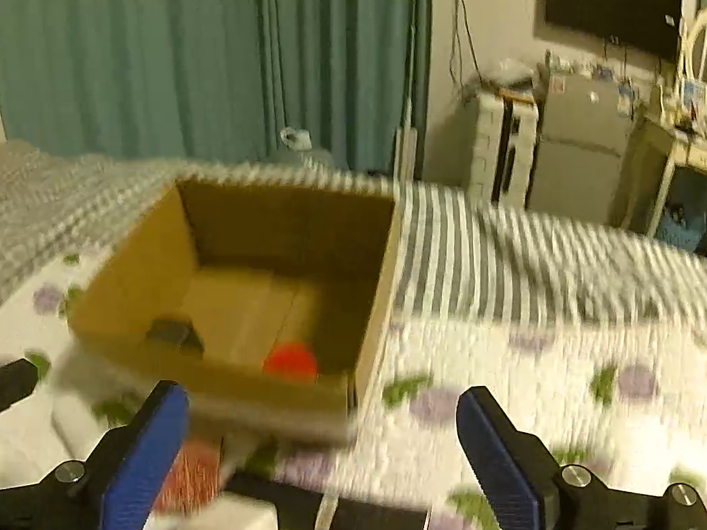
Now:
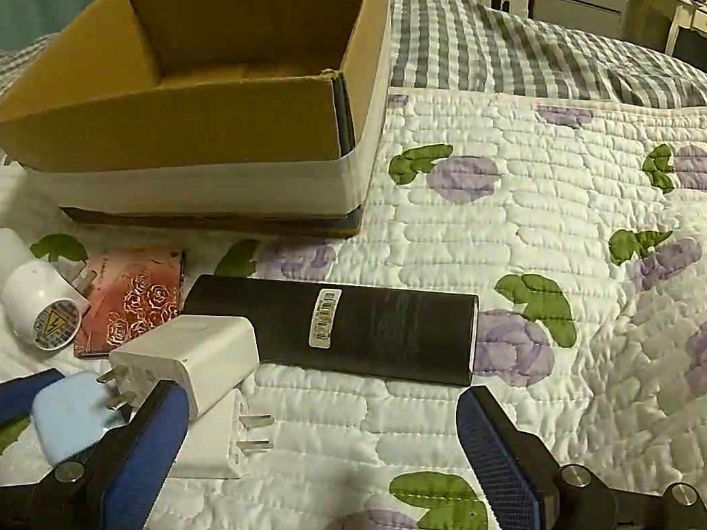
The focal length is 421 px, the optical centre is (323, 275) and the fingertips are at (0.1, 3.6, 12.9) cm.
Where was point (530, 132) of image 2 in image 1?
[498, 360]
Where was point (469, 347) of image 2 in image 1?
out of view
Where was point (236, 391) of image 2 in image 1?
out of view
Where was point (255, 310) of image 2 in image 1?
[278, 501]
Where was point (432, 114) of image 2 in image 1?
[421, 344]
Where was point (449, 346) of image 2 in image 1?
out of view
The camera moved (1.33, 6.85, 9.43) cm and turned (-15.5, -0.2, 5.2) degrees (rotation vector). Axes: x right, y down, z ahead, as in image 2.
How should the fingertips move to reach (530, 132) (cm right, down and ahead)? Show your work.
Same point in image 1: (498, 360)
Lens distortion: too large to triangulate
Depth by eye: about 26.1 cm
Right of the camera: about 14.7 cm
Down from the camera: about -10.3 cm
Offset = (right, down, depth) - fingertips = (14.7, -10.3, 26.1) - (0.1, 3.6, 12.9) = (14.6, -13.9, 13.2) cm
If I closed now, would that point be between the fingertips? no
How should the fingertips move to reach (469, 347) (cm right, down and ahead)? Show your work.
Same point in image 1: out of view, so can't triangulate
Depth by eye: about 16.6 cm
Right of the camera: about 6.1 cm
Down from the camera: about 3.0 cm
Offset = (right, down, depth) - fingertips = (6.1, 3.0, 16.6) - (0.1, 3.6, 12.9) = (6.0, -0.6, 3.7) cm
If I closed now, would that point be between the fingertips? no
